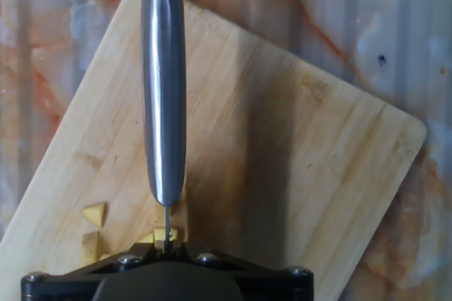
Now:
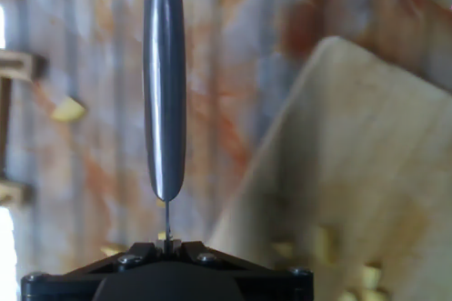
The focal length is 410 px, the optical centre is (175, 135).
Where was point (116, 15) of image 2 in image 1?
out of view
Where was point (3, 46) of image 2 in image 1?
out of view
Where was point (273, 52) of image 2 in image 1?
[87, 0]
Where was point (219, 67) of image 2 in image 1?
[30, 16]
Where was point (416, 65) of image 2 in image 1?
[236, 15]
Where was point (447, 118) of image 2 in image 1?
[264, 67]
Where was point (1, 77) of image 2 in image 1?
out of view
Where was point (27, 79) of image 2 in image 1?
out of view
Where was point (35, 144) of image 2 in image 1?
out of view
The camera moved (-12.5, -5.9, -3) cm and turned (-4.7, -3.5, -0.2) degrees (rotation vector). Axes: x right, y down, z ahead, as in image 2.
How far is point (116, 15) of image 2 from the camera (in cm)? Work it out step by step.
Match in image 1: out of view, so can't triangulate
Estimated depth ≈ 33.5 cm
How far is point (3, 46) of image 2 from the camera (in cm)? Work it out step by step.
Match in image 1: out of view, so can't triangulate
Estimated depth ≈ 34.5 cm
